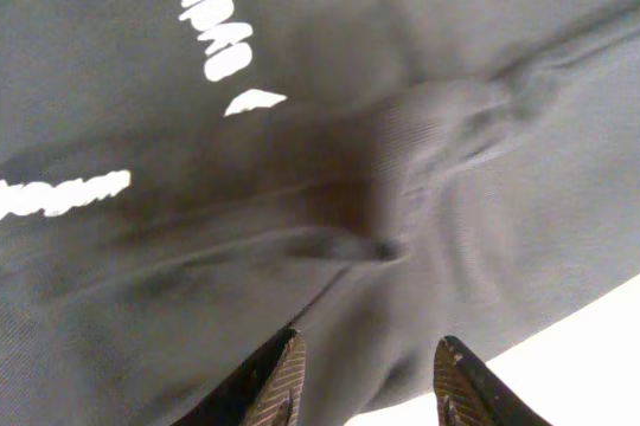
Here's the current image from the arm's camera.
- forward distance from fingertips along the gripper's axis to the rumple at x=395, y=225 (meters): 0.071
